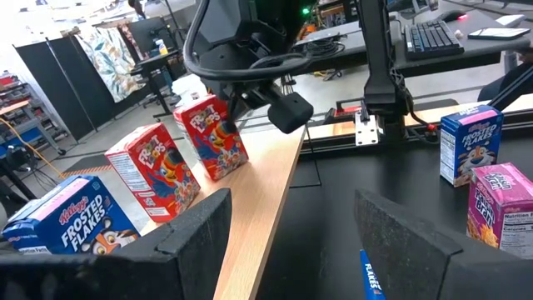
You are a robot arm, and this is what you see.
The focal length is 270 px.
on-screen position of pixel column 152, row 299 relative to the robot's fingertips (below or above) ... below
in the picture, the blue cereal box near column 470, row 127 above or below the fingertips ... above
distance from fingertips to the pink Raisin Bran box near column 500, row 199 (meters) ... 0.287
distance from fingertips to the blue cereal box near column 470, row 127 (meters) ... 0.430
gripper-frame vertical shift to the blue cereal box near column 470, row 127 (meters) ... down by 0.050
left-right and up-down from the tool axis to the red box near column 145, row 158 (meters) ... left by 0.163, then down by 0.065
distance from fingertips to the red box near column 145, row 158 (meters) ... 0.275
